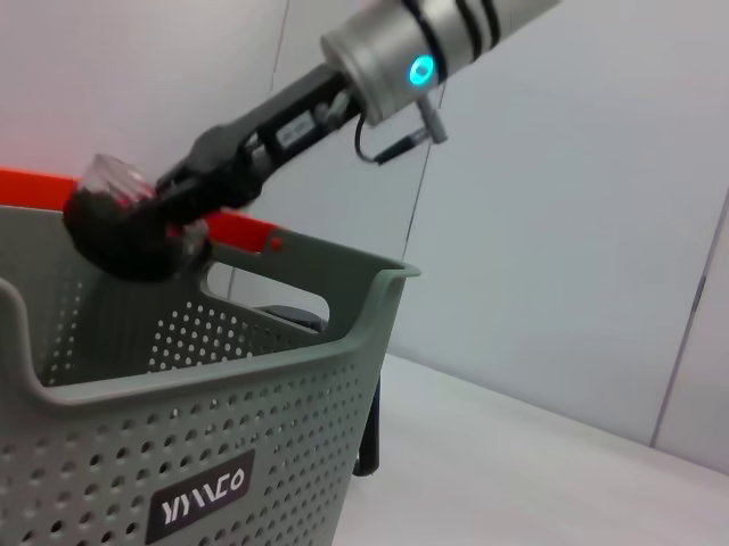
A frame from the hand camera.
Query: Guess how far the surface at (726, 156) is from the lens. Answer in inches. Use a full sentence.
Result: The depth of the surface at (726, 156) is 31.3 inches.
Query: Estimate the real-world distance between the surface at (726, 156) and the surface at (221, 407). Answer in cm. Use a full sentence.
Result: A straight line from the surface at (726, 156) to the surface at (221, 407) would be 73.1 centimetres long.
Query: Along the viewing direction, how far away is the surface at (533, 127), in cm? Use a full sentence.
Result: From the lens, the surface at (533, 127) is about 89.9 centimetres away.
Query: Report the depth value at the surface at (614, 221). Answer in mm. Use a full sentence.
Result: The camera is separated from the surface at (614, 221) by 854 millimetres.
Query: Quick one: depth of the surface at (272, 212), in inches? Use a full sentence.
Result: Measured from the camera, the surface at (272, 212) is 41.6 inches away.
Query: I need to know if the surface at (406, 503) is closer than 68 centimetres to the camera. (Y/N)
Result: Y
